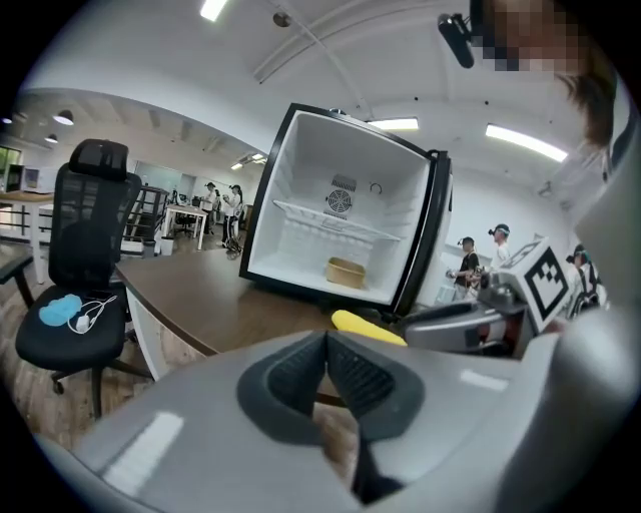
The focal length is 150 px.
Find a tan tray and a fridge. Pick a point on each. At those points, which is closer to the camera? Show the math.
Tan tray: at (346, 273), depth ≈ 39.8 cm
Fridge: at (346, 189), depth ≈ 53.7 cm
Compare the depths: 39.8 < 53.7
Answer: tan tray
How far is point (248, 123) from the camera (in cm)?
211.6
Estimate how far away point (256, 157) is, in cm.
405.7
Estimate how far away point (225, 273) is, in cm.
39.6
